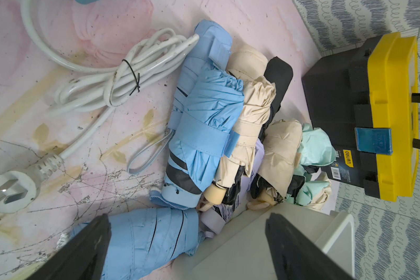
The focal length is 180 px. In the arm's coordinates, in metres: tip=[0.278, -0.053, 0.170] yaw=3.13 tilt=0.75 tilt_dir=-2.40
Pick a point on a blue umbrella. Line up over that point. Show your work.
Blue umbrella: at (147, 239)
Going straight down, the gripper lands at: (119, 170)
Error right in the image ≈ 0.025 m
Error up in the image ≈ -0.072 m
Image right, in the arm's axes = (cos(yaw), sin(yaw)) = (cos(3.13), sin(3.13)) = (-1.000, 0.012)
Image up, in the arm's axes = (-sin(yaw), cos(yaw)) = (-0.012, -1.000)
Move = error right × image right + error up × image up = 0.025 × (-1.000, 0.012) + (-0.072) × (-0.012, -1.000) = (-0.024, 0.072) m
New position = tip + move = (0.278, -0.053) + (-0.024, 0.072) = (0.254, 0.019) m
Length of the move = √((-0.024)² + 0.072²) = 0.076 m
Lined up before the move (within 0.02 m)? 0.076 ≥ 0.02, so no
